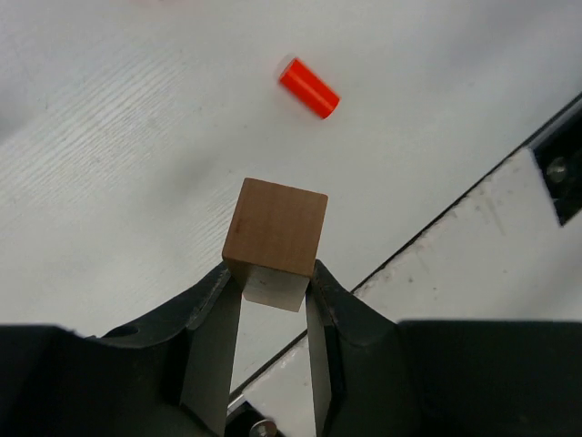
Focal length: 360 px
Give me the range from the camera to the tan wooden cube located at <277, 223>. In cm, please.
I'd estimate 10 cm.
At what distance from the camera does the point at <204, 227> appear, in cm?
Estimated at 31 cm.
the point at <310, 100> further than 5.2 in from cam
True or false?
true
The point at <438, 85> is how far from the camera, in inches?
Around 13 in.
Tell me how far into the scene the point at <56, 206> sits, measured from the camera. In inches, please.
Estimated at 11 in.
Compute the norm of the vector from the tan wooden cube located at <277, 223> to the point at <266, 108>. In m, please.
My estimate is 0.22 m.
